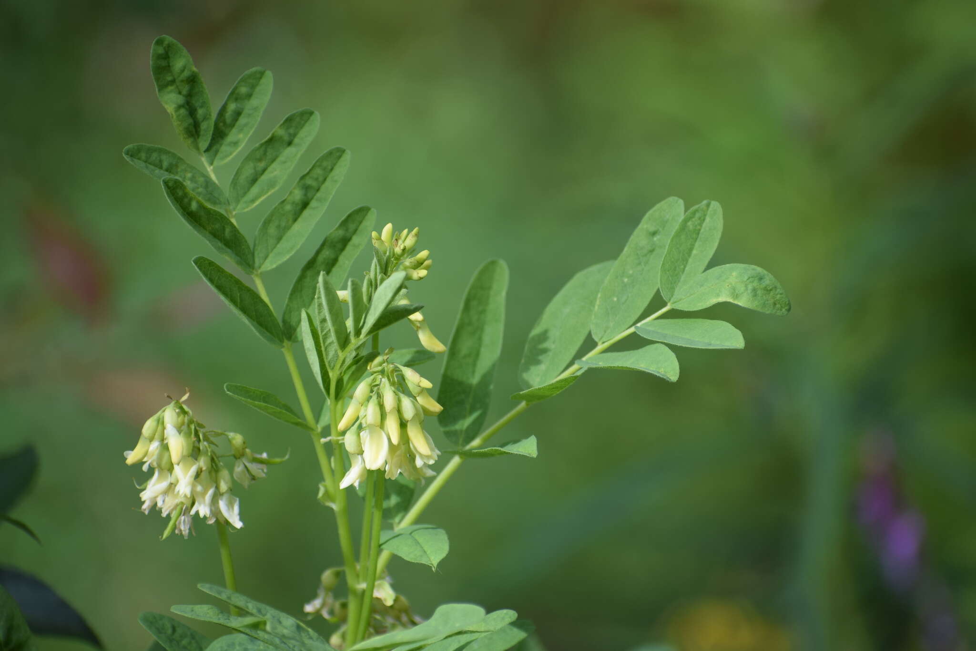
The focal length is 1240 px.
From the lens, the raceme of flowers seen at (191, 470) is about nineteen centimetres away.
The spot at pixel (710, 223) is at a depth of twenty-one centimetres.
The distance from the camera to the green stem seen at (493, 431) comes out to twenty-one centimetres.
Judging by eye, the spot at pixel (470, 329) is twenty-two centimetres from the camera.
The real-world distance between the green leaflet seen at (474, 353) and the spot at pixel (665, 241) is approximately four centimetres.
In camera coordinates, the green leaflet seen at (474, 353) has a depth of twenty-two centimetres.
